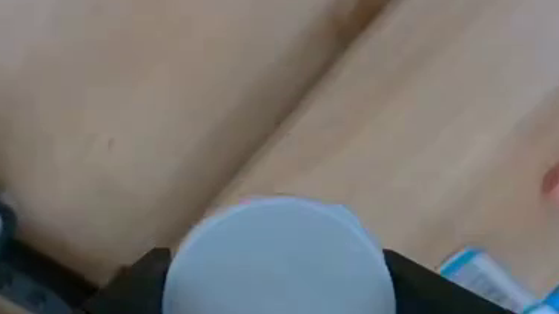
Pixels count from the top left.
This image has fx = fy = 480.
Of point column 396, row 132 and the white cap @ column 279, row 308, the one in front from the camera's view is the white cap @ column 279, row 308.
From point column 460, row 49 to the white cap @ column 279, row 308 it is 18.0 centimetres.
The Euclidean distance from point column 540, row 181 to point column 396, row 132 measures 9.2 centimetres.
Point column 17, row 169 is at a depth of 23.7 centimetres.
